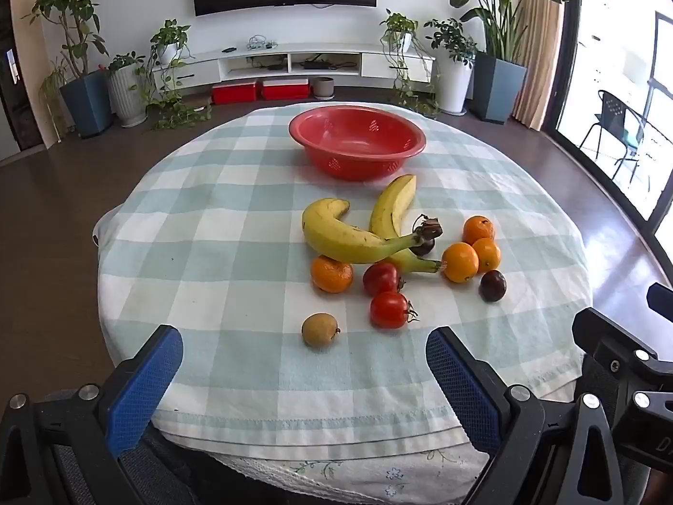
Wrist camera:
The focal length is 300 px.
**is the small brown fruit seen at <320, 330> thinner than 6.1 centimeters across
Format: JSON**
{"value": true}

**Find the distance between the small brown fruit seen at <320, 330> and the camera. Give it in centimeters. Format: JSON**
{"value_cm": 22.8}

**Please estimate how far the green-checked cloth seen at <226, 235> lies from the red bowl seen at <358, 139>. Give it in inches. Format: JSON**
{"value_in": 11.5}

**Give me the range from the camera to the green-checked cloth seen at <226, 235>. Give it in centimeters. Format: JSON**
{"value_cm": 33.5}

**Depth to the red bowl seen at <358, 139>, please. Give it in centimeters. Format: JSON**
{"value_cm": 48.6}

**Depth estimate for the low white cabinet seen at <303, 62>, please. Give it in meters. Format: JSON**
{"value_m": 1.961}

